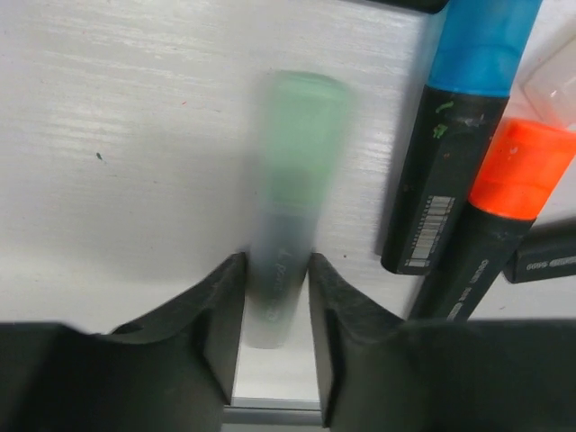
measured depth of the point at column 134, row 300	6.2 inches
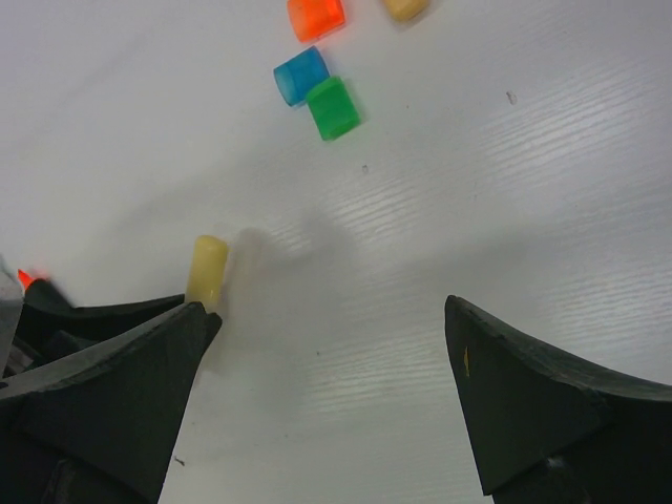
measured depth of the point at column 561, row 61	8.5 inches
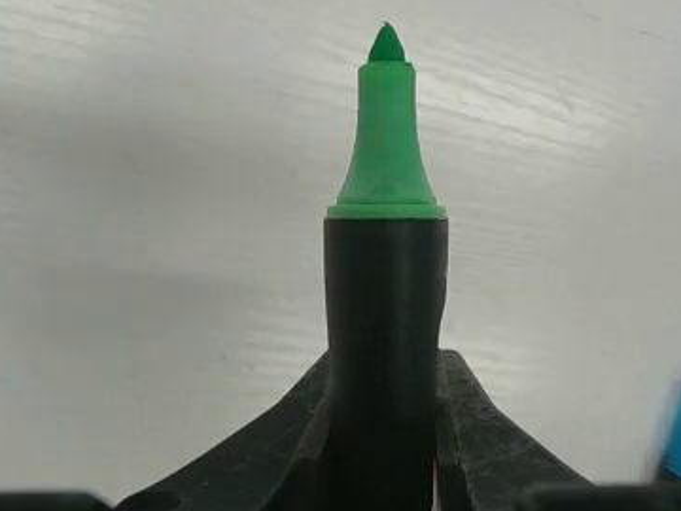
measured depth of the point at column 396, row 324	3.8 inches
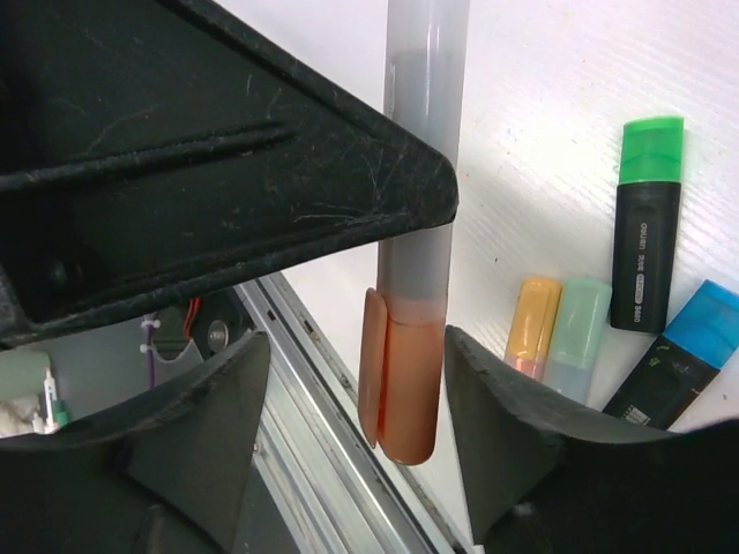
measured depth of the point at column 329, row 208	3.4 inches
